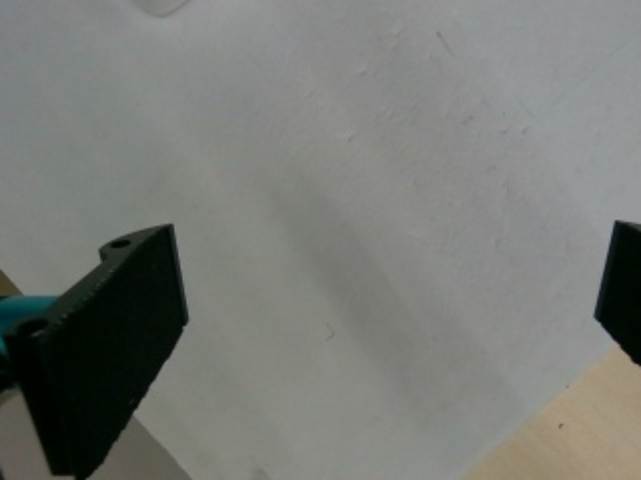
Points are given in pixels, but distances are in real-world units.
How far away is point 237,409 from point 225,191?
4.21 inches

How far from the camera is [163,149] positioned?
0.21 metres

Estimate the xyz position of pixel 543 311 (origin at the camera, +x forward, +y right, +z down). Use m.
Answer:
(0.218, 0.115, 0.037)

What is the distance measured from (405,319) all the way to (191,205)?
0.12 metres

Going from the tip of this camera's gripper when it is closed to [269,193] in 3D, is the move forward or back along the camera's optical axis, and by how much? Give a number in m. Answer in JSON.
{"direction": "forward", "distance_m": 0.102}

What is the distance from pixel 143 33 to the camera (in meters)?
0.21

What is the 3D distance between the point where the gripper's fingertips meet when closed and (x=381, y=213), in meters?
0.11

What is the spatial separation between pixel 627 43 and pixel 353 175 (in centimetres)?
15.9

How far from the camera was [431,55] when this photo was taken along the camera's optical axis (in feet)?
0.70

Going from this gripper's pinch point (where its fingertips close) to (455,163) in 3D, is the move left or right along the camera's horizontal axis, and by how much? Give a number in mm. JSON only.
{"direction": "right", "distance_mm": 53}

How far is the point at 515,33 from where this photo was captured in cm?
21.4

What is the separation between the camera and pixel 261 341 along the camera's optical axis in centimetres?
21.6

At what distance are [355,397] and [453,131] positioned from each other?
142 millimetres

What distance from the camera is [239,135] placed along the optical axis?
21.3 centimetres

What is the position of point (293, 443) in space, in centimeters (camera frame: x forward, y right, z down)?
(21.7, -1.3, 10.1)

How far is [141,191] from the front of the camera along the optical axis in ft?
0.70

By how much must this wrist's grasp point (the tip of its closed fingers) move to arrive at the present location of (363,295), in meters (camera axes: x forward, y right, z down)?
(0.104, 0.006, 0.021)

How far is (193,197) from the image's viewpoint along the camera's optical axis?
0.21 meters

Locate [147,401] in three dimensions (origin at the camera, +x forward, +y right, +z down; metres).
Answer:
(0.215, -0.083, 0.078)

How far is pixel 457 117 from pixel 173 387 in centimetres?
19.3

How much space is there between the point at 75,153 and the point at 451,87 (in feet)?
0.61

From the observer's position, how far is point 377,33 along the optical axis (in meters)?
0.21
